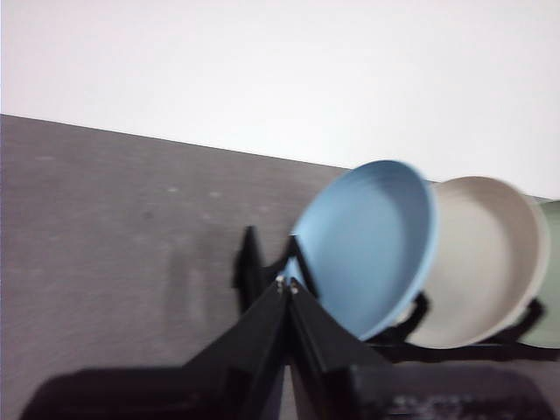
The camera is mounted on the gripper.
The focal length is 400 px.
Operator: From the wrist camera, does the blue plate located at (366, 234) show up left or right of the gripper?
Robot: Looks like right.
Operator: Estimate how much forward motion is left before the fingertips come level with the blue plate located at (366, 234). Answer in centimetres.
Robot: Around 27.8 centimetres to go.
Operator: How far is the white plate located at (486, 273) from the end of the gripper fingers, in centimetres?
Robot: Close to 35.0 centimetres.
